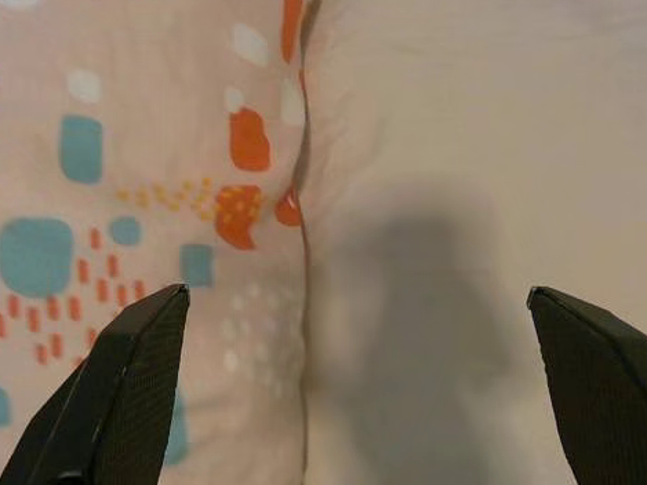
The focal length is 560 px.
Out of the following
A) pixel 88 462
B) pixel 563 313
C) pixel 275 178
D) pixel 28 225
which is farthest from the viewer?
pixel 275 178

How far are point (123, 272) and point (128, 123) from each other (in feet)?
0.199

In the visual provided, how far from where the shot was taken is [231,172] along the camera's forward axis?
25.6 centimetres

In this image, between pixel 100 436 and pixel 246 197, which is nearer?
pixel 100 436

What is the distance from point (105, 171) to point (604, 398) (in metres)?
0.191

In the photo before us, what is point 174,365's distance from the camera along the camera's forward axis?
102 millimetres

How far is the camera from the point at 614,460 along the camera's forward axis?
8.2cm

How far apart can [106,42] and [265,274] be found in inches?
4.75

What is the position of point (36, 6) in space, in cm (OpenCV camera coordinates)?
(-11.1, -9.1, 21.2)

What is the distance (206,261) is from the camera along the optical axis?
240mm

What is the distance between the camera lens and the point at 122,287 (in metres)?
0.214

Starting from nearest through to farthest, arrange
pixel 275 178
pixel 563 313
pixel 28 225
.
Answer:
pixel 563 313, pixel 28 225, pixel 275 178

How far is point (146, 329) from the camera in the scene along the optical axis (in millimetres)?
88

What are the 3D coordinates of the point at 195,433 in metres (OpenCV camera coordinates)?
(-0.052, 0.077, 0.225)

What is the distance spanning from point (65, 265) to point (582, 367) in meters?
0.179

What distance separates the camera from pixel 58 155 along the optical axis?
20.9cm

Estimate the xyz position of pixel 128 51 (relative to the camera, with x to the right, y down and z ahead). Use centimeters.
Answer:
(-8.0, -7.8, 22.7)

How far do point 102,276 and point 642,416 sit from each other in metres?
0.186

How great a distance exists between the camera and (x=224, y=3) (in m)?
0.261

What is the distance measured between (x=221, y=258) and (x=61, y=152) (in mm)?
77

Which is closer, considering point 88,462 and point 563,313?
point 88,462

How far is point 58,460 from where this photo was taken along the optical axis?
0.216 ft
